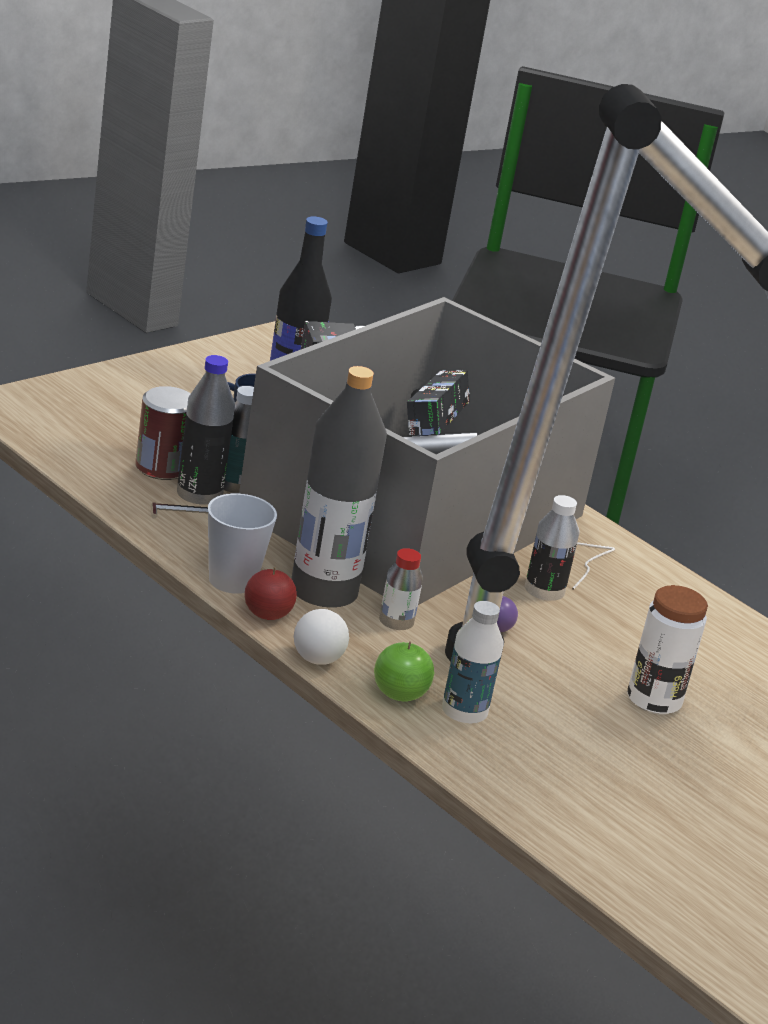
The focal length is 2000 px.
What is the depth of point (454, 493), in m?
2.506
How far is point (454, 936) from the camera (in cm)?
301.8
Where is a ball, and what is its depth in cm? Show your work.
Position in the image: (321, 636)
Edges: (302, 617), (340, 655)
Apparent size = sqrt((340 - 302)^2 + (655 - 617)^2) = 54 px
Actual size ≈ 6.4 cm
Distance = focal length * actual size / apparent size = 2000 * 6.4 / 54 = 237.0 cm
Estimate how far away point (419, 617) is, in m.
2.534
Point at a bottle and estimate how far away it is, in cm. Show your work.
Position in the image: (340, 496)
Edges: (307, 480), (376, 492)
Apparent size = sqrt((376 - 307)^2 + (492 - 480)^2) = 70 px
Actual size ≈ 8.6 cm
Distance = focal length * actual size / apparent size = 2000 * 8.6 / 70 = 245.7 cm
